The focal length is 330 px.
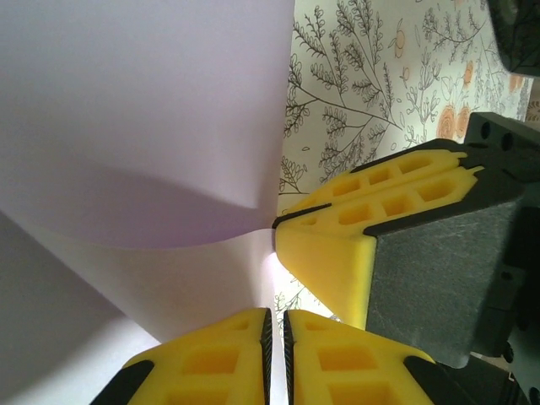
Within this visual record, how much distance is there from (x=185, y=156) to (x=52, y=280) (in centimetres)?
4.6

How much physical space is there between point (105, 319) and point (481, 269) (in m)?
0.102

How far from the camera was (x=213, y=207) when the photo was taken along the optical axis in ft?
0.356

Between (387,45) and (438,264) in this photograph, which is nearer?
(438,264)

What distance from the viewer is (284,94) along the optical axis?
0.122 m

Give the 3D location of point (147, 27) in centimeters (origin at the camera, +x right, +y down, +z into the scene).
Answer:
(-3.2, -4.5, 8.3)

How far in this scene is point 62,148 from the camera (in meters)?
0.074

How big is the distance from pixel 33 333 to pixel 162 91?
68 mm

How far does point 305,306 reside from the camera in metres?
0.162

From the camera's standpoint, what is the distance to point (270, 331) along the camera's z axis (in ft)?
0.264

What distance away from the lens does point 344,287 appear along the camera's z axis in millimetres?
96

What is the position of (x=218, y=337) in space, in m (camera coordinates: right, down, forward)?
(-0.012, 0.030, 0.074)

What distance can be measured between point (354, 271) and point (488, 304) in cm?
4.1

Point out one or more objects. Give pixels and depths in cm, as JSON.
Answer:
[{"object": "sheet", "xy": [144, 110], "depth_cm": 8.6}]

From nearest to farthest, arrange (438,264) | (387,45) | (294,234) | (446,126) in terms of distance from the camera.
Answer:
(438,264) → (294,234) → (387,45) → (446,126)

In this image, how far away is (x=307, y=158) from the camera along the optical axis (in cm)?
13.9

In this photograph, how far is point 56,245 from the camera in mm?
77

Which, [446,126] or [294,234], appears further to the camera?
[446,126]
